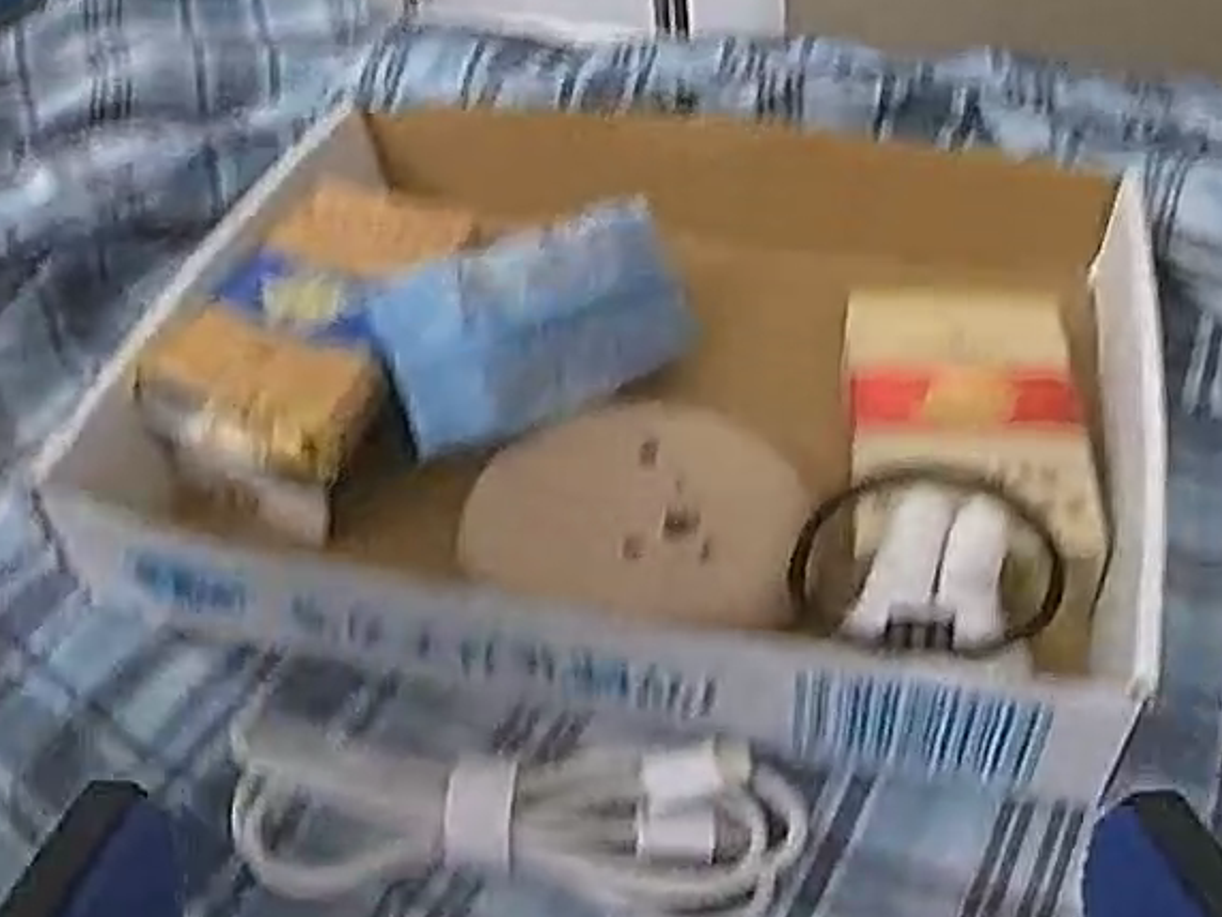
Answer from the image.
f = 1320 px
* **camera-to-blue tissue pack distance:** 12.0 inches
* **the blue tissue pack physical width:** 1.8 inches
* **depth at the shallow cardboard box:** 15.3 inches
